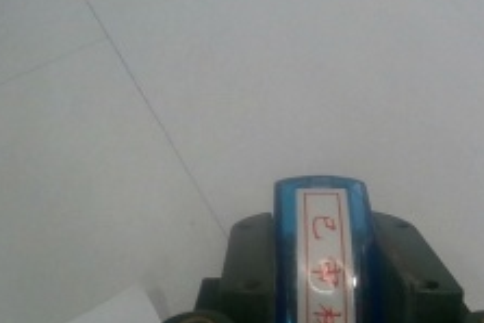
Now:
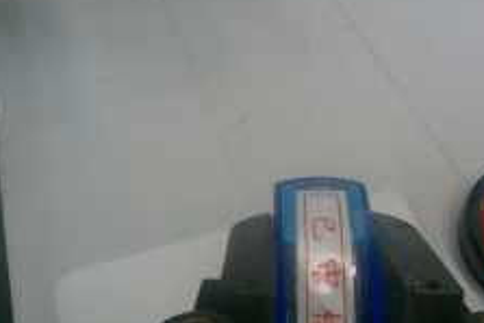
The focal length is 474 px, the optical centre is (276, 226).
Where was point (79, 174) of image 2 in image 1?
out of view
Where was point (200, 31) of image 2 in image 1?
out of view
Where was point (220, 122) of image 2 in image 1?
out of view
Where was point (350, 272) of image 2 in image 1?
moved
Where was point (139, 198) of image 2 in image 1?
out of view
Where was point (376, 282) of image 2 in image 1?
on the gripper
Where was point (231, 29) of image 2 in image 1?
out of view
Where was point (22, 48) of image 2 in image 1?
out of view
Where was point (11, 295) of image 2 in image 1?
out of view
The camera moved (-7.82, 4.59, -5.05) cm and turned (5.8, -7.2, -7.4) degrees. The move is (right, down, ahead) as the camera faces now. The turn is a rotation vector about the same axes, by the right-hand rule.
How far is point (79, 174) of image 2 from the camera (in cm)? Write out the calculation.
Match in image 1: out of view, so can't triangulate
Depth by eye: about 22.5 cm
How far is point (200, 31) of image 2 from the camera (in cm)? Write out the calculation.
Match in image 1: out of view, so can't triangulate
Depth by eye: about 26.7 cm
